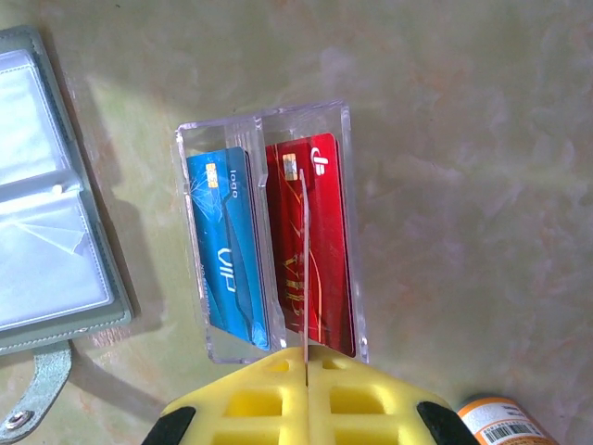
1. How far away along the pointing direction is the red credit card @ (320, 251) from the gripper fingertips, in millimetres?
Roughly 54 mm.
